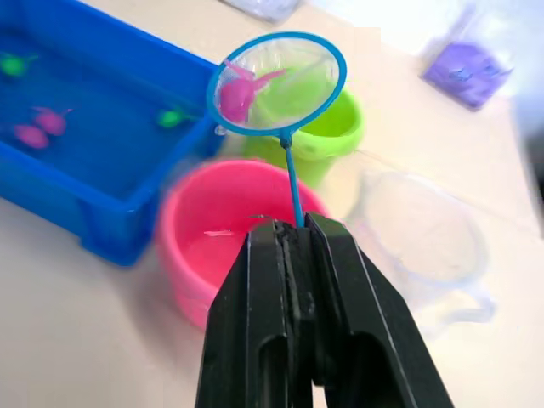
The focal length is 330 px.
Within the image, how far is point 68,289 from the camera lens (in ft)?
0.755

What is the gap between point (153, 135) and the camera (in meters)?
0.319

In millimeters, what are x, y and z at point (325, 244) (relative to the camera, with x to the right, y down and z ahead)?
(12, 9, 72)

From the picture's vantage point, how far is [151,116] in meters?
0.333

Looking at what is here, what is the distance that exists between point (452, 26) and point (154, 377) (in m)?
0.757

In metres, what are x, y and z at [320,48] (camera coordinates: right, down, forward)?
(0.028, -0.086, 0.187)

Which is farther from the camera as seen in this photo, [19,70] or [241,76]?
[19,70]

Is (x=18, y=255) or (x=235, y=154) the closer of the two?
(x=18, y=255)

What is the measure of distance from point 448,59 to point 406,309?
687 mm

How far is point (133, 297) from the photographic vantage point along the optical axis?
238 mm

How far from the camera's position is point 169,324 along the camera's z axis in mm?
235

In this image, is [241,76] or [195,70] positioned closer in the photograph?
[241,76]

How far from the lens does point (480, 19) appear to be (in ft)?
1.985

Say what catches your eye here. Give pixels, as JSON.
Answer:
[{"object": "pink fish", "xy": [236, 93]}]

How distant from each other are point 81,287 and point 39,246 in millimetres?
45

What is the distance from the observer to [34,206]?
24.3 centimetres

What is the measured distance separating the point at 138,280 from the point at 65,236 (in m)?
0.066

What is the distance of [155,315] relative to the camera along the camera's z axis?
0.236 metres
